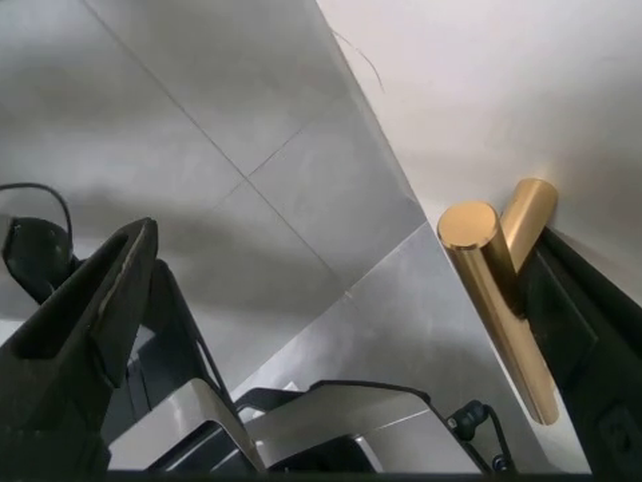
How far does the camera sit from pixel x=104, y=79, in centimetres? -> 63.8
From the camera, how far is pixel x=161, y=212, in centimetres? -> 78.9
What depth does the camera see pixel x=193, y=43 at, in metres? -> 0.670
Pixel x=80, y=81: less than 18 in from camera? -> No
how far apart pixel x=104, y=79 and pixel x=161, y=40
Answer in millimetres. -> 103
